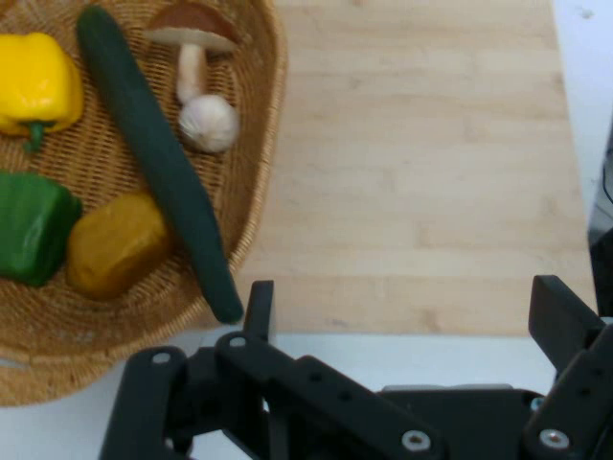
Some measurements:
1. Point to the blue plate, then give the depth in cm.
I'd need a view that shows the blue plate, and this one doesn't.
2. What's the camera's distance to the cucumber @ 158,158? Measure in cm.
44.1 cm
